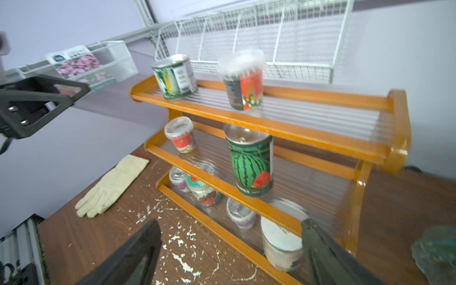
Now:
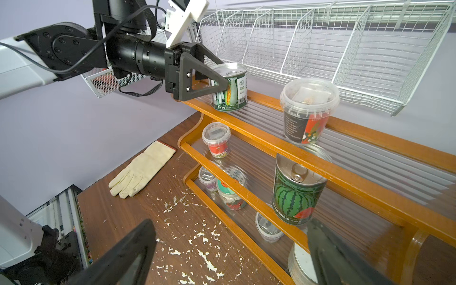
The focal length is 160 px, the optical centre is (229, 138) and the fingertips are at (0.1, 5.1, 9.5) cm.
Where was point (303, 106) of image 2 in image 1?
[234, 68]
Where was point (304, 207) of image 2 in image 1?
[258, 172]
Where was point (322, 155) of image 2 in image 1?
[263, 116]
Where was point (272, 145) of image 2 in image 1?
[217, 116]
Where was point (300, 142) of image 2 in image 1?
[243, 109]
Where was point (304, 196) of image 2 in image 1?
[252, 158]
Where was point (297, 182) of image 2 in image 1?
[241, 143]
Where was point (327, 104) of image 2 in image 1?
[253, 63]
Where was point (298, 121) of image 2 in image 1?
[234, 86]
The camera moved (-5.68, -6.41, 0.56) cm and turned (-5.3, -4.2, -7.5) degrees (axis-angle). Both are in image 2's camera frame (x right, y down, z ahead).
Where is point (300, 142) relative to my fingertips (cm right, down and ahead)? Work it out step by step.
Same point in image 1: (243, 109)
Lens distortion: small
Without the rotation = (243, 109) rotated by (5.3, 4.2, 7.5) degrees = (260, 96)
Parallax in y = 96 - 142 = -46 px
Pixels from centre = 96 - 138 = -42 px
Depth = (focal length * move down - pixels from centre * move ahead) / parallax = (160 * (-6.41) - (-42) * 0.56) / (-46) = (-1025.6 - (-23.52)) / (-46) = -1002.08 / (-46) = 21.8 cm
Right of the camera = (x - centre x) * depth / focal length = (300 - 229) * 21.8 / 160 = 9.7 cm
Down from the camera = (y - centre y) * depth / focal length = (142 - 138) * 21.8 / 160 = 0.5 cm
Offset = (right, down, depth) - fingertips = (9.7, 0.5, 21.8) - (0.1, 5.1, 9.5) = (9.6, -4.6, 12.3) cm
Would the fingertips close on that exact spot? no
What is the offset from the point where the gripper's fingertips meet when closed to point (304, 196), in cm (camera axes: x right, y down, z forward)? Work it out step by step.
Same point in image 1: (252, 158)
Lens distortion: small
Without the rotation = (252, 158) rotated by (5.3, 4.2, 7.5) degrees = (262, 147)
Parallax in y = 147 - 196 = -49 px
Pixels from centre = 147 - 138 = 9 px
Depth = (focal length * move down - pixels from centre * move ahead) / parallax = (160 * (-6.41) - 9 * 0.56) / (-49) = (-1025.6 - 5.04) / (-49) = -1030.64 / (-49) = 21.0 cm
Right of the camera ~ 9.9 cm
Down from the camera ~ 7.0 cm
Offset = (right, down, depth) - fingertips = (9.9, 7.0, 21.0) - (0.1, 5.1, 9.5) = (9.8, 1.9, 11.5) cm
Would the fingertips close on that exact spot? no
